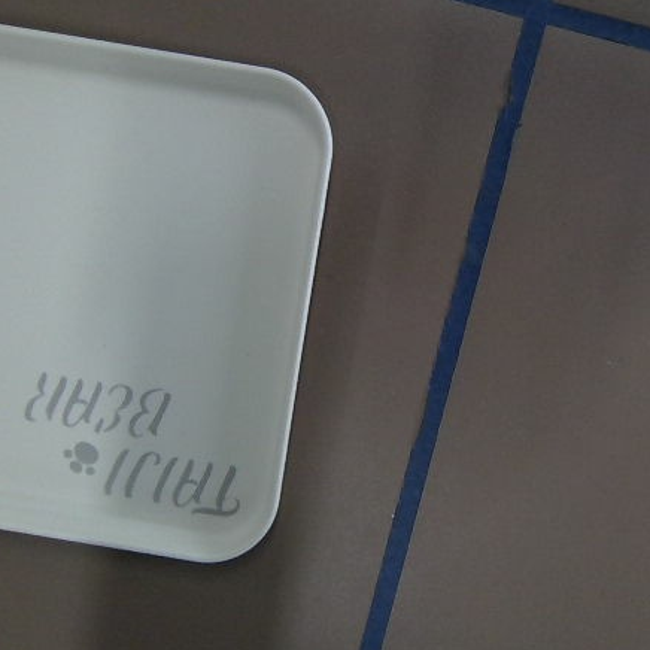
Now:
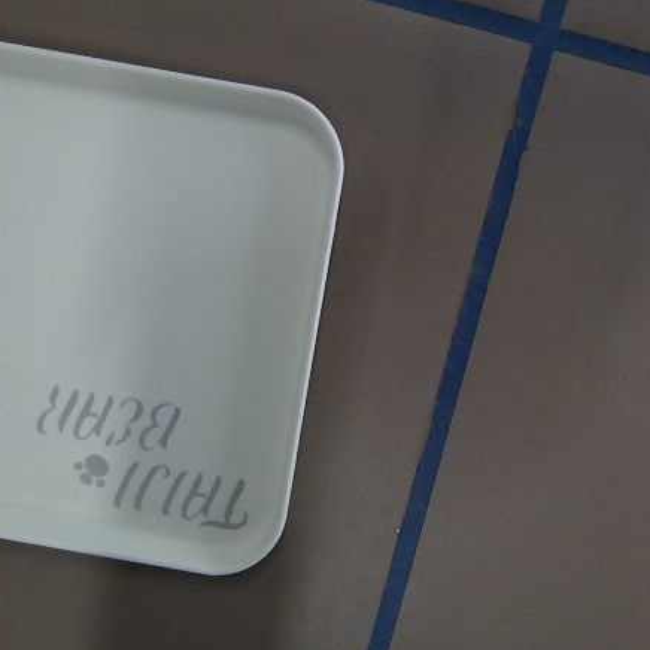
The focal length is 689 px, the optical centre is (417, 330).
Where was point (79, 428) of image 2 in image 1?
[68, 415]
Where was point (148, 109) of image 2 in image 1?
[133, 90]
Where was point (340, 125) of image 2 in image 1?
[329, 103]
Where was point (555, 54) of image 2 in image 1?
[547, 29]
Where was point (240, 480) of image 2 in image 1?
[232, 467]
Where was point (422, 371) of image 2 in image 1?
[415, 355]
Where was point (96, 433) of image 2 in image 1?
[85, 420]
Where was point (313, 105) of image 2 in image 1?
[301, 82]
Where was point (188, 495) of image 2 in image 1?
[179, 482]
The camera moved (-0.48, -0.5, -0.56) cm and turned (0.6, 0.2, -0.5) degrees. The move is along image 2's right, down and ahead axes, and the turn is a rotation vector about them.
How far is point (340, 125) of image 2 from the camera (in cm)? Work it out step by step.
Same point in image 1: (329, 103)
Lens distortion: small
Corrected for the turn = (329, 103) rotated by (-0.6, -0.2, 0.5) degrees = (329, 110)
Disparity in y = 110 − 125 = -15 px
Pixels from centre = 110 − 330 = -220 px
Depth = (focal length × move down − pixels from centre × move ahead) / disparity = (689 × (-0.5) − (-220) × (-0.56)) / (-15) = (-344.5 − 123.2) / (-15) = -467.7 / (-15) = 31.2 cm
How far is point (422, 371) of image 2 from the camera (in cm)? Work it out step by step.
Same point in image 1: (415, 355)
Lens distortion: small
Corrected for the turn = (415, 355) rotated by (-0.6, -0.2, 0.5) degrees = (412, 362)
Disparity in x = 412 − 422 = -10 px
Pixels from centre = 412 − 417 = -5 px
Depth = (focal length × move right − pixels from centre × move ahead) / disparity = (689 × (-0.48) − (-5) × (-0.56)) / (-10) = (-330.72 − 2.8) / (-10) = -333.52 / (-10) = 33.4 cm
